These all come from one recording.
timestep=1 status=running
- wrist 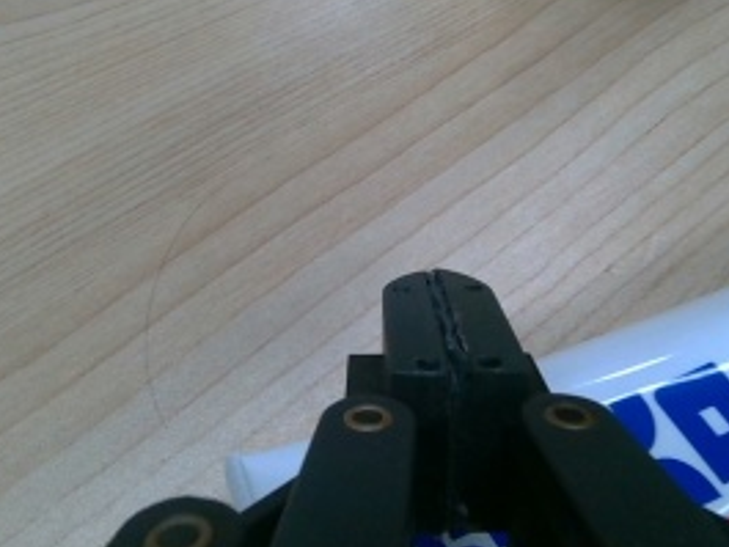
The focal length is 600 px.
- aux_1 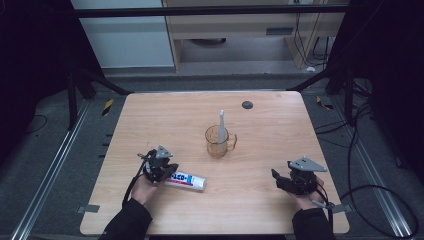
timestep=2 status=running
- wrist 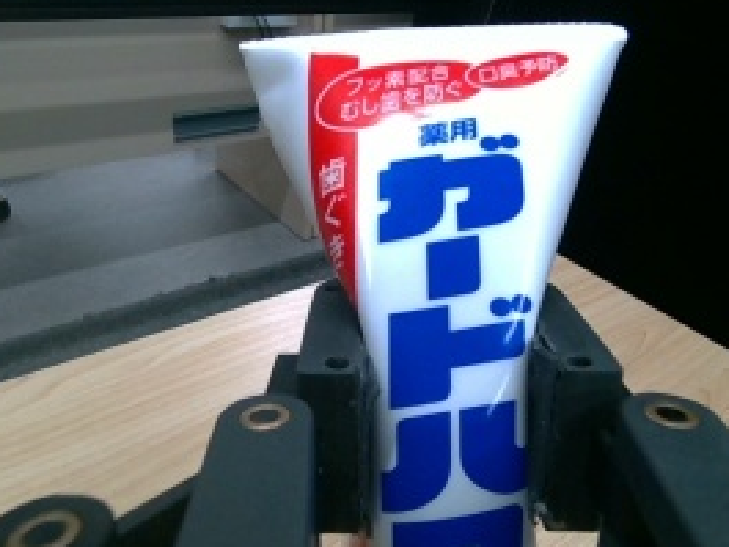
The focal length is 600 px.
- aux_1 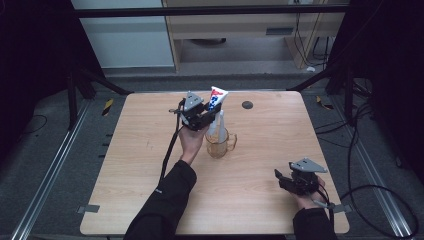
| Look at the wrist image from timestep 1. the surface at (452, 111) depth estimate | 6.2 inches. |
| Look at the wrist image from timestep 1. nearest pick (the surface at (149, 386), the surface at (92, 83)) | The surface at (149, 386). |
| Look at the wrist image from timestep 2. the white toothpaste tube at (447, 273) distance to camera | 3.3 inches. |
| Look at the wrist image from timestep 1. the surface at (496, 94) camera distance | 6.3 inches. |
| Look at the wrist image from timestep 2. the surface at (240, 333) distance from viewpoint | 16.0 inches. |
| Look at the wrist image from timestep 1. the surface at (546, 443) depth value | 2.6 inches. |
